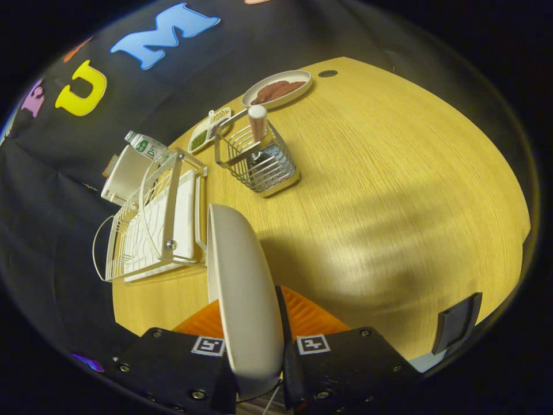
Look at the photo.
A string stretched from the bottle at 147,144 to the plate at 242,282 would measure 20.9 inches.
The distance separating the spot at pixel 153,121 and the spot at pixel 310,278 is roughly 30.5 inches.
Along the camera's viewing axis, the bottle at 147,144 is 16.1 inches out.
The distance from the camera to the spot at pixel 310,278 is 7.3 inches.
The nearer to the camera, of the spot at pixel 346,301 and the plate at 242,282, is the plate at 242,282.
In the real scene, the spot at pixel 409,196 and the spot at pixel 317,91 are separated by 12.2 inches, point to point.
